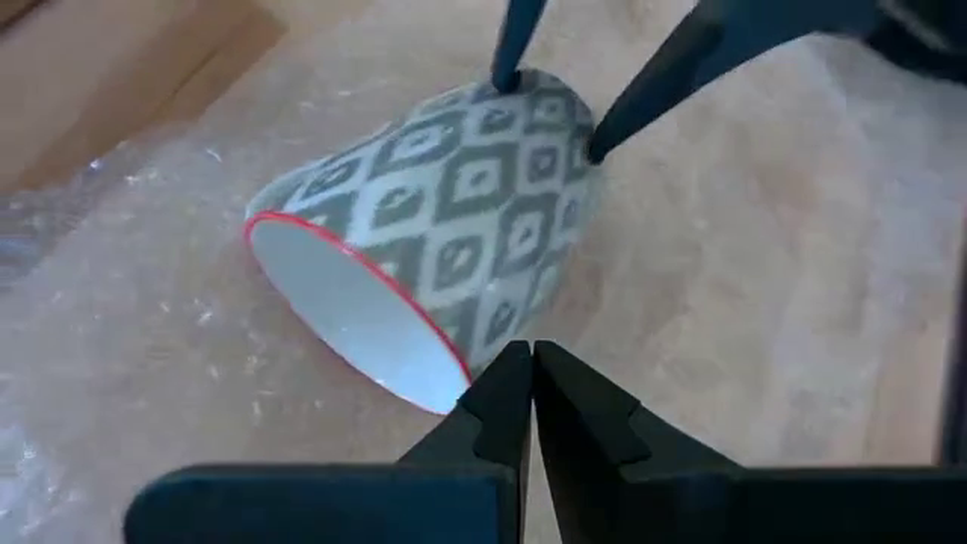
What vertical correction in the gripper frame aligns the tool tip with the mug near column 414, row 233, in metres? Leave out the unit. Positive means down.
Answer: -0.022
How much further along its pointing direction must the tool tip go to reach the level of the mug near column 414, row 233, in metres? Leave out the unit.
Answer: 0.028
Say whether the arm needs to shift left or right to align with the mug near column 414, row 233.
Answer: left
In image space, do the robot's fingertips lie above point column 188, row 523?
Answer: yes
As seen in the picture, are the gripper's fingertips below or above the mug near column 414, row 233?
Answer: below
